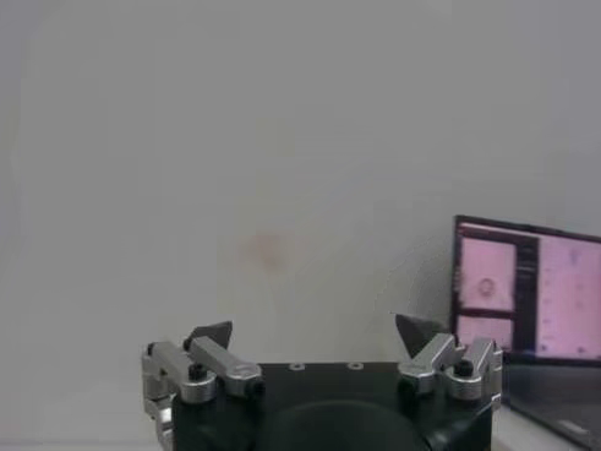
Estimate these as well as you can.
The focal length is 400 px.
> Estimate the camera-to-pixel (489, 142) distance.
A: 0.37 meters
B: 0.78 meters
B: 0.78 meters
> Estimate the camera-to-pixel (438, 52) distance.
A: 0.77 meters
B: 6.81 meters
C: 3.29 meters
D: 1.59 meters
A: 0.77 meters
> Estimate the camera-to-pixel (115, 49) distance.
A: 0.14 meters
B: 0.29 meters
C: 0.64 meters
C: 0.64 meters
